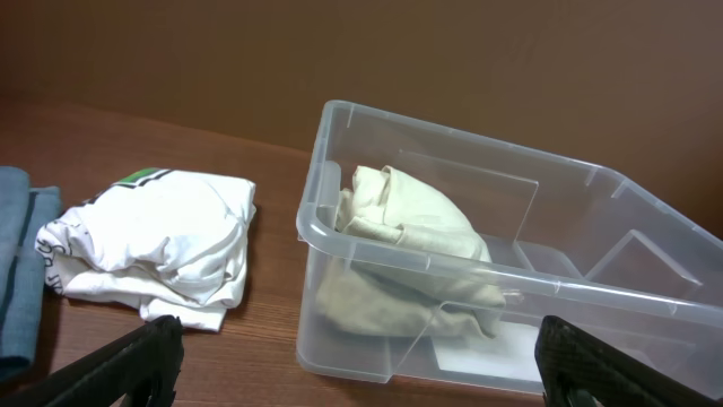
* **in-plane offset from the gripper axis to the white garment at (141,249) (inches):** left by 6.6 / down by 3.1
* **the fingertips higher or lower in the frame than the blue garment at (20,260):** lower
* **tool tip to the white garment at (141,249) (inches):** 9.7
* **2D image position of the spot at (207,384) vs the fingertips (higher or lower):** lower
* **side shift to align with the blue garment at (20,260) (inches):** left by 9.5
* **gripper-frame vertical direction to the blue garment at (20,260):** down
